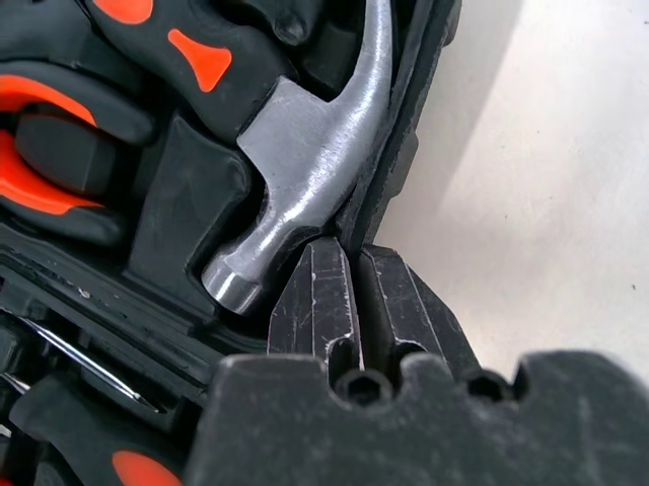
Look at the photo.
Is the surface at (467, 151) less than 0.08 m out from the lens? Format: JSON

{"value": false}

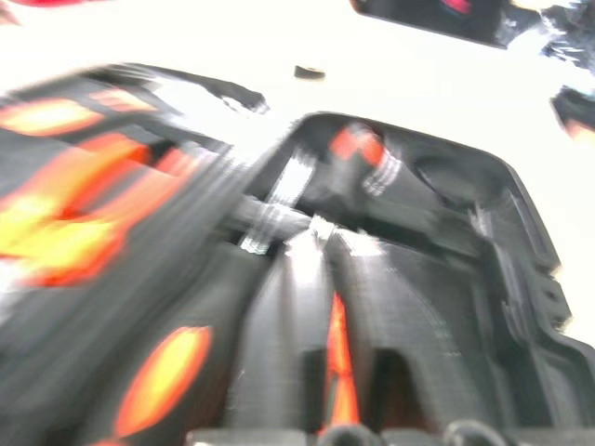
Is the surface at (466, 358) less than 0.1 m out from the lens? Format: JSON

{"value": false}

